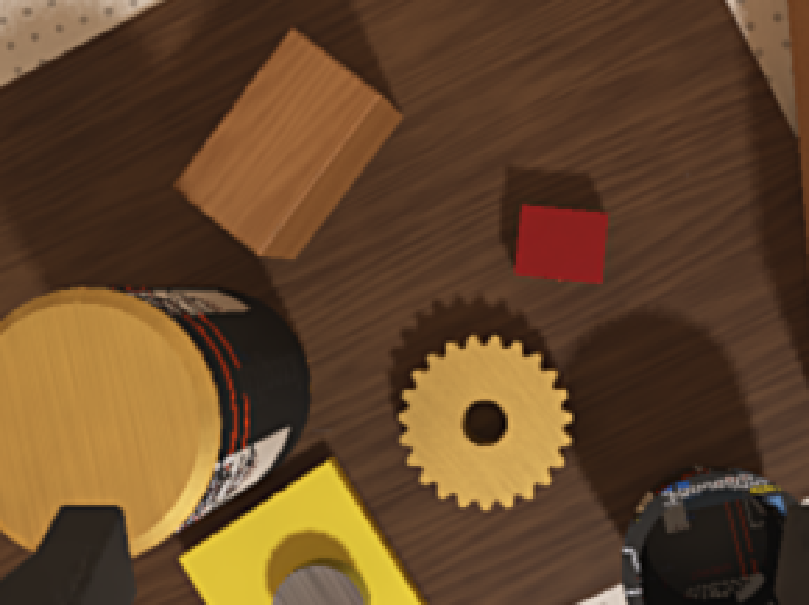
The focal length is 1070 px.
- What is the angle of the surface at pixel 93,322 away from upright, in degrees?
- 90°
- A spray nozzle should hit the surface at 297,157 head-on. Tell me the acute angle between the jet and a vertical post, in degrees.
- 0°
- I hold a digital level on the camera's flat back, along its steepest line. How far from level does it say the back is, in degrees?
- 9°
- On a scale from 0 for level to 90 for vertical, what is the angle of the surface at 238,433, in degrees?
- 90°
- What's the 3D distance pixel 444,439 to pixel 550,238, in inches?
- 3 inches
